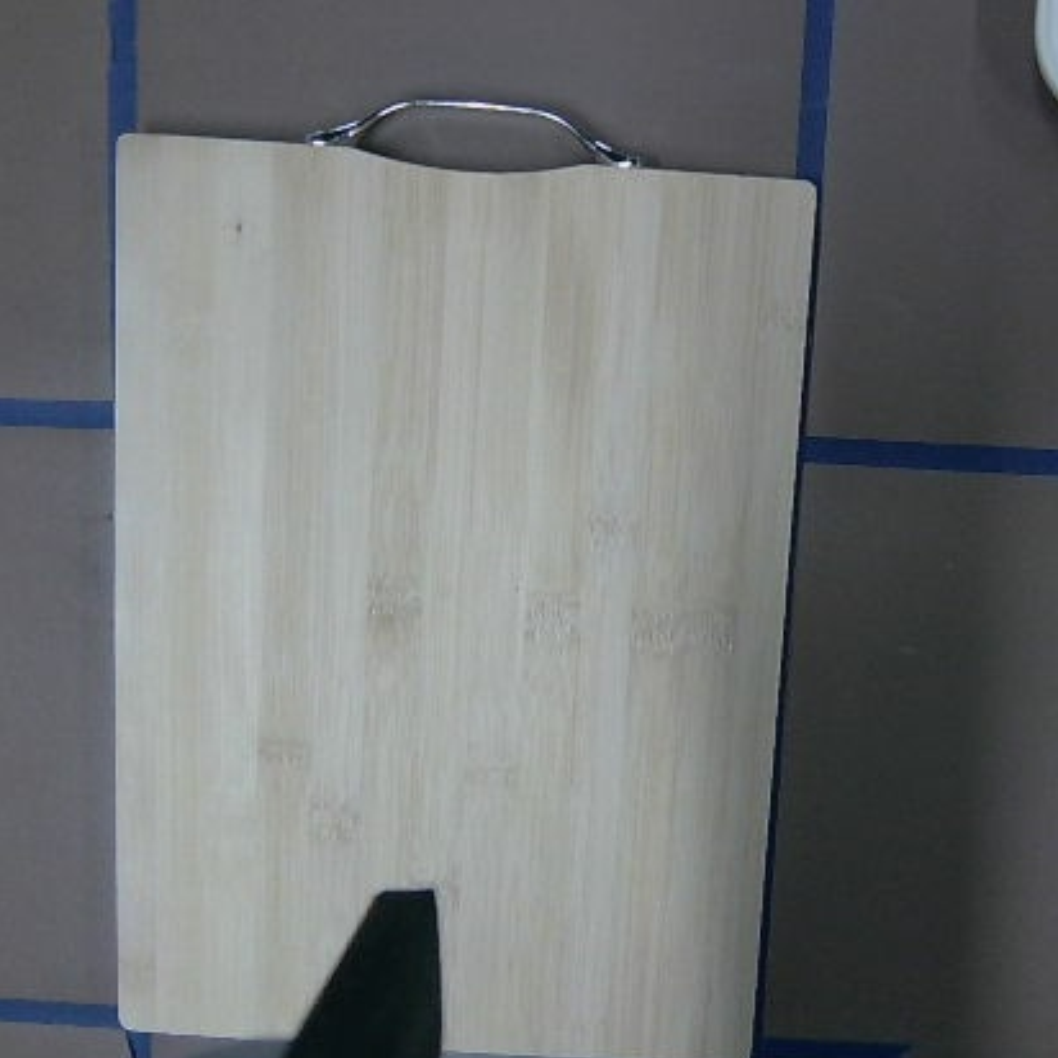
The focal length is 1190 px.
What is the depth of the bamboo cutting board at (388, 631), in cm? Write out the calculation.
Physical size ≈ 24.3 cm
Edges: (114, 616), (781, 653)
Size in the image = √((781 − 114)² + (653 − 616)²) = 668 px
Distance from the camera = focal length × physical size ÷ size in the image = 1190 × 24.3 ÷ 668 = 43.3 cm
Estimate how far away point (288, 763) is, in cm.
44.0
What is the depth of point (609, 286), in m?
0.417
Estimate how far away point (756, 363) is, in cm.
42.1
